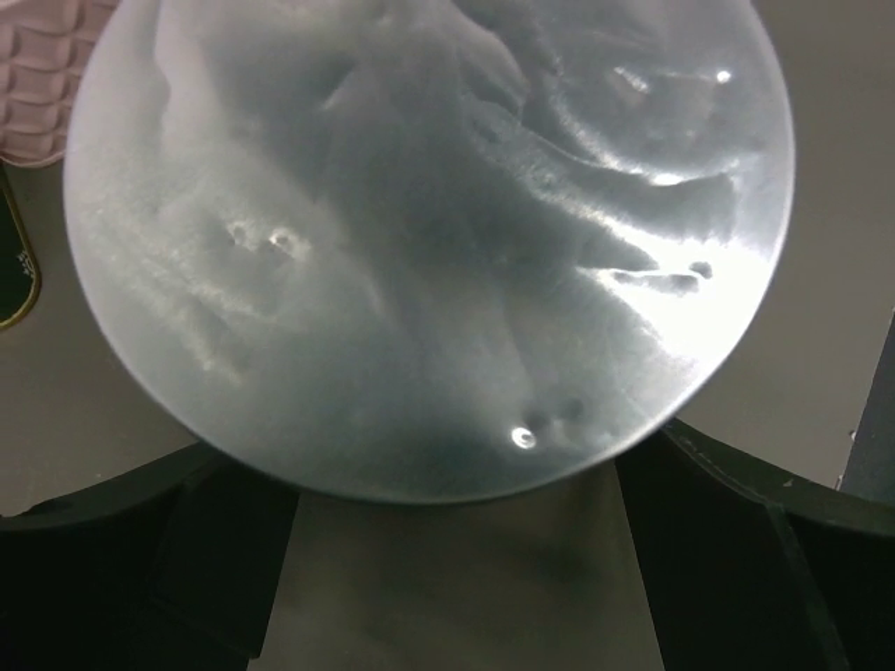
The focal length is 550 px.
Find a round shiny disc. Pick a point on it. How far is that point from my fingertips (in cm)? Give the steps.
Where the fingertips would meet: at (458, 406), depth: about 14.9 cm
Round shiny disc: at (421, 250), depth: about 6.7 cm
Forward = object depth - fingertip depth = 6.7 - 14.9 = -8.2 cm
Right of the fingertips: about -0.5 cm
Down from the fingertips: about -3.0 cm
Distance = sqrt(forward^2 + right^2 + down^2) = sqrt((-8.2)^2 + (-0.5)^2 + (-3.0)^2) = 8.7 cm
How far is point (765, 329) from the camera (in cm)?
15.7
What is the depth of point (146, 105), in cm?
6.7
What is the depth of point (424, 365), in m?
0.067
